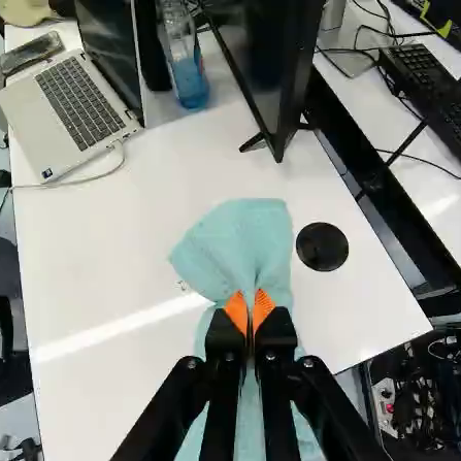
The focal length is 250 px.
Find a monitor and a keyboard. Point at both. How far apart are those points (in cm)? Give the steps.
Monitor: at (266, 36), depth ≈ 30.0 cm
Keyboard: at (78, 102), depth ≈ 52.3 cm
Difference in the image plane ≈ 39.2 cm
Depth difference = 52.3 - 30.0 = 22.3 cm
Total distance = √(difference in the image plane² + depth difference²) = √(39.2² + 22.3²) = 45.1 cm
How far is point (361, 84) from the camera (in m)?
0.53
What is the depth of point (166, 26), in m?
0.40
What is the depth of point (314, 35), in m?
0.27
